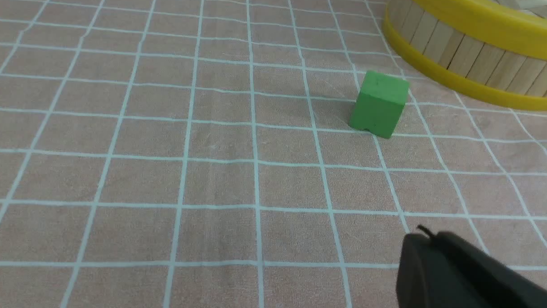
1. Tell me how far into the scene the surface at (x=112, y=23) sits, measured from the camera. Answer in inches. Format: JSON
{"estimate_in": 14.5}
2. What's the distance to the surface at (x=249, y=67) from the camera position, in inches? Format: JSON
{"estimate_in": 14.0}
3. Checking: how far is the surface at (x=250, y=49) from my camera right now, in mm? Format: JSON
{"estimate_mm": 376}
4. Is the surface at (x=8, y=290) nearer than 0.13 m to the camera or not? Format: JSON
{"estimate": false}
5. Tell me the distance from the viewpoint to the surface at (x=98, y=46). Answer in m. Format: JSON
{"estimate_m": 0.339}
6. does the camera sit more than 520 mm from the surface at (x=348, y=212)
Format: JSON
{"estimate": false}
